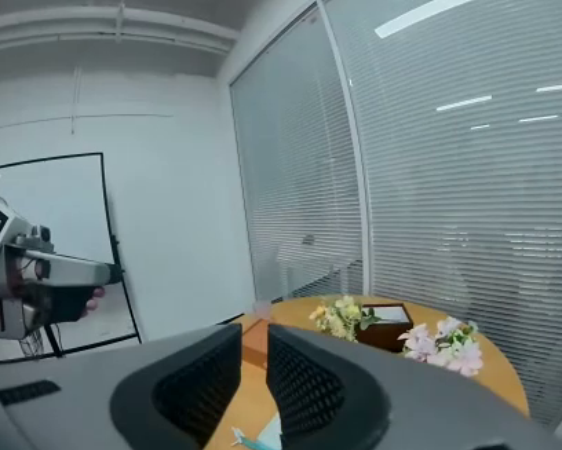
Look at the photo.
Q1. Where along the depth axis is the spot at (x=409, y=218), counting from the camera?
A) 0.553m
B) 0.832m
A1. B

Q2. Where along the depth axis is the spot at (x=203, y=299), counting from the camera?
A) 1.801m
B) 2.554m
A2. A

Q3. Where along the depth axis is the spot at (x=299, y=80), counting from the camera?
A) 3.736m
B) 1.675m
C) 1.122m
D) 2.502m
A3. C

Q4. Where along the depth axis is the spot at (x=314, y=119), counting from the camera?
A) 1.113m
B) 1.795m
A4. A

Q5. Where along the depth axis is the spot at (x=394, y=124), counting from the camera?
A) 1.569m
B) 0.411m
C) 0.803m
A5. C

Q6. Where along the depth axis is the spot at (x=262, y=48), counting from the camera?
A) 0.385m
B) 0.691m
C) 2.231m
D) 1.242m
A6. D

